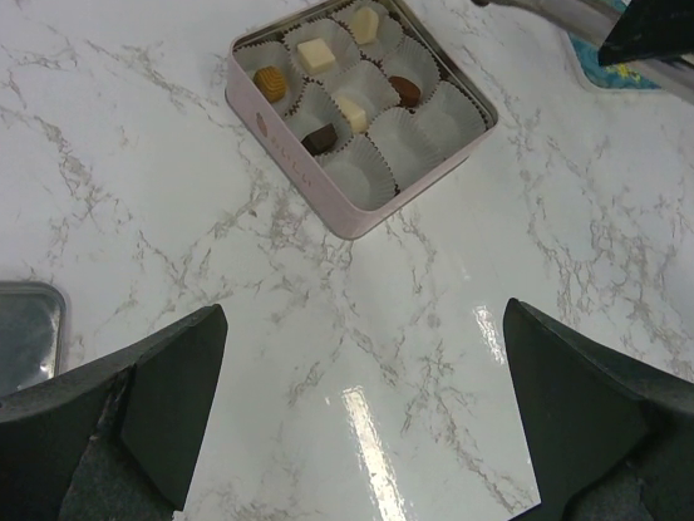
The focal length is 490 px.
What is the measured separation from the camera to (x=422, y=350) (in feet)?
1.343

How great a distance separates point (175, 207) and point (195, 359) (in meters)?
0.290

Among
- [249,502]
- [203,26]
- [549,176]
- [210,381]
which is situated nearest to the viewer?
[210,381]

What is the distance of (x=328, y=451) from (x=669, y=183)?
493mm

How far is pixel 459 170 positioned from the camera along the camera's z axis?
477 millimetres

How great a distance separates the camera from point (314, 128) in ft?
1.414

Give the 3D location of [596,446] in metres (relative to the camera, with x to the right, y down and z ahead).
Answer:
(0.046, 0.034, 0.088)

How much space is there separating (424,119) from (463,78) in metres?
0.052

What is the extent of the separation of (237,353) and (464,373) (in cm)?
18.8

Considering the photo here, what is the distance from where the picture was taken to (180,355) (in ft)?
0.379

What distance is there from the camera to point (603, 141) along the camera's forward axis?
0.546 m

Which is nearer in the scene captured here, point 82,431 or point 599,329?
point 82,431

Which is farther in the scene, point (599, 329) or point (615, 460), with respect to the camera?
point (599, 329)

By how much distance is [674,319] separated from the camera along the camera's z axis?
494 millimetres

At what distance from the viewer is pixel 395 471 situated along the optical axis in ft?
1.227

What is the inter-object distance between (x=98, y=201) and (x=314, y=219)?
0.166 meters

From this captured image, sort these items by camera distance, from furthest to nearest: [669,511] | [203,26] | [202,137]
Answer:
[203,26], [202,137], [669,511]

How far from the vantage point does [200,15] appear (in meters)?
0.451

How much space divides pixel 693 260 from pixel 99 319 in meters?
0.589

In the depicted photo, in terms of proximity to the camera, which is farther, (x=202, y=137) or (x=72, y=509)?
(x=202, y=137)

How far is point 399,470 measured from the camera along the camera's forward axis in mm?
375

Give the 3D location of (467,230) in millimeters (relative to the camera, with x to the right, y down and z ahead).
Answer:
(113, -28, 458)

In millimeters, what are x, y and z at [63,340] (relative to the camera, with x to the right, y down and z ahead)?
(-194, 55, 341)
